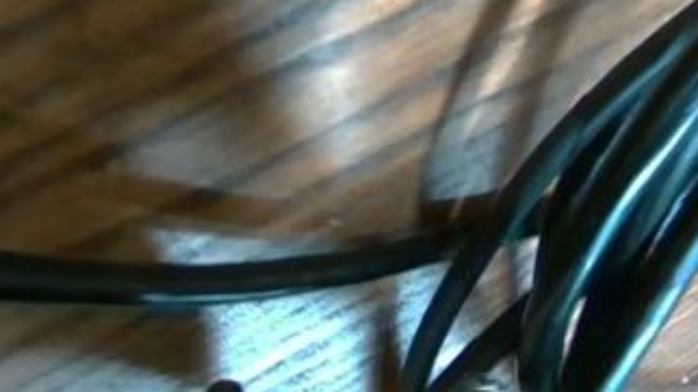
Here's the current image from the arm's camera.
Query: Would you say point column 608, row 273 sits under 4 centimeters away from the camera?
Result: no
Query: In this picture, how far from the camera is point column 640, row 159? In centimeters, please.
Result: approx. 7.8 centimeters
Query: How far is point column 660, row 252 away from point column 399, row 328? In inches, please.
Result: approx. 1.7 inches
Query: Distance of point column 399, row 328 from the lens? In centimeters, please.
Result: approx. 11.1 centimeters
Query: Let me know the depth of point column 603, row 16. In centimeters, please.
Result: approx. 9.6 centimeters
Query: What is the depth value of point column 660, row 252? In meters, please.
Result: approx. 0.083 meters
